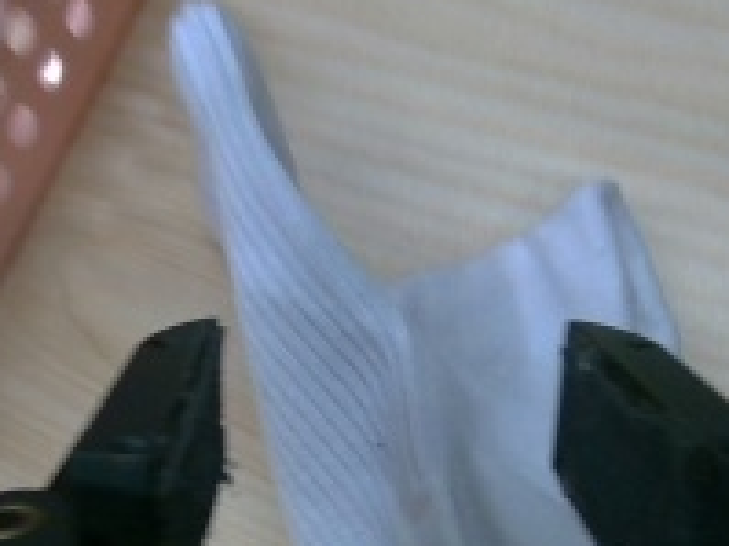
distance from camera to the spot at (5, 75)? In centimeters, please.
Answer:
16.9
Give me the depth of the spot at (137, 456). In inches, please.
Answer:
2.7
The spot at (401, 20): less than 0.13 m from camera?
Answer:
no
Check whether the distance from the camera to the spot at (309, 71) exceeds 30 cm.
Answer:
no
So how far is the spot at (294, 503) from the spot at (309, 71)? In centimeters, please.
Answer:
10.8
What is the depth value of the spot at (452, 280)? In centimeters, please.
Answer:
18.4
